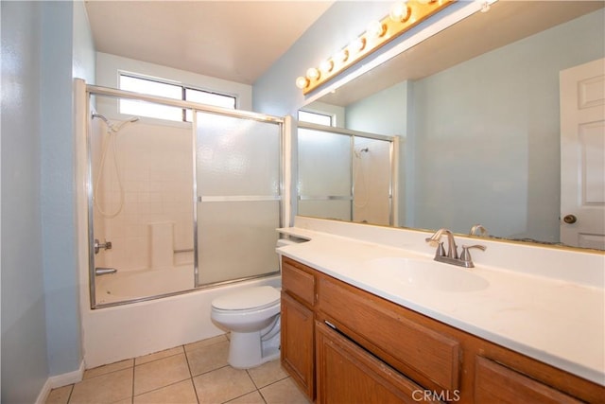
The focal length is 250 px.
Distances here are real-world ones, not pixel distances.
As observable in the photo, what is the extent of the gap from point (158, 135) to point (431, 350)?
117 inches

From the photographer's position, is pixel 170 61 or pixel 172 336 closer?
pixel 172 336

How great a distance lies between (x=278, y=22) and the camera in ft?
6.63

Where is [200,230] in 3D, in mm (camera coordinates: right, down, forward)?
(-808, 225, 2004)

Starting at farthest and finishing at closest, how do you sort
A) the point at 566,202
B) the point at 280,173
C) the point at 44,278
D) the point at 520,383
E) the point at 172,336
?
the point at 280,173 > the point at 172,336 > the point at 44,278 > the point at 566,202 > the point at 520,383

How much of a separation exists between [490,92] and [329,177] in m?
1.20

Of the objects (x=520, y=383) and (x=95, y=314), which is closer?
(x=520, y=383)

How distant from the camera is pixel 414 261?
112 centimetres

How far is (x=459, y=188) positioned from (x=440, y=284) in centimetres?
45

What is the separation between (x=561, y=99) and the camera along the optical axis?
855 mm

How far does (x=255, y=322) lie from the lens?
1.58m

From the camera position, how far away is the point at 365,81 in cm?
160

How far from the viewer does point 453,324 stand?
0.63m

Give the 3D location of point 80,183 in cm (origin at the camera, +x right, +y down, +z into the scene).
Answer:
(-134, -11, 153)

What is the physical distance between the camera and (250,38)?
7.29ft

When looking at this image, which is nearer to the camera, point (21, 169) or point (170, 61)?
point (21, 169)

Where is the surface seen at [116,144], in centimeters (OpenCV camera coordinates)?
(-184, -57, 249)

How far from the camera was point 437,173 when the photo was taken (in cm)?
125

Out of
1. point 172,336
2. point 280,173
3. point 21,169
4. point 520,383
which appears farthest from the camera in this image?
point 280,173

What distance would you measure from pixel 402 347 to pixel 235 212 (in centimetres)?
168

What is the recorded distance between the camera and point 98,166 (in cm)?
218

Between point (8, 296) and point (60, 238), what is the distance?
1.65 ft

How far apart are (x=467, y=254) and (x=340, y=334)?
60cm
